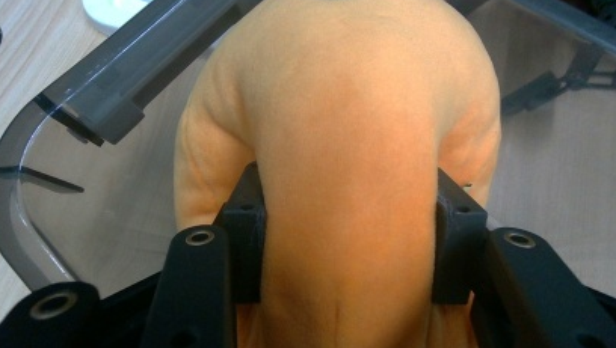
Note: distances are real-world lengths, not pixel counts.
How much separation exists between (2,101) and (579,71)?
1.337 ft

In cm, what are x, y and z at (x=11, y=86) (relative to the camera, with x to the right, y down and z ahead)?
(-23.7, -7.0, 26.1)

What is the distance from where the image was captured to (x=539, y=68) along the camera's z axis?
21.1 centimetres

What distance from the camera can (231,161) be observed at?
102mm

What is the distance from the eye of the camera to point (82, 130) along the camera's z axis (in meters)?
0.141

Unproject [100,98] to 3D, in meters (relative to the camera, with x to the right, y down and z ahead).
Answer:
(-0.088, -0.032, 0.138)

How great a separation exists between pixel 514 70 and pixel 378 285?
23.6 centimetres

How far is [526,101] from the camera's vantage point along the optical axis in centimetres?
21.5

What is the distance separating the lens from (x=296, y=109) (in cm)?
7.6

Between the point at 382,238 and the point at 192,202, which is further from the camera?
the point at 192,202

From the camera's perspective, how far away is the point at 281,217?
76mm

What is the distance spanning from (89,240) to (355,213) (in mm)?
219

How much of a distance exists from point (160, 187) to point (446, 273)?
8.05 inches

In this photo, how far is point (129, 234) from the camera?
21.9cm

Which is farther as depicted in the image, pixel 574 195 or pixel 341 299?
pixel 574 195

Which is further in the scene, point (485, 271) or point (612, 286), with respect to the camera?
point (612, 286)

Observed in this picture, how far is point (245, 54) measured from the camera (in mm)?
89
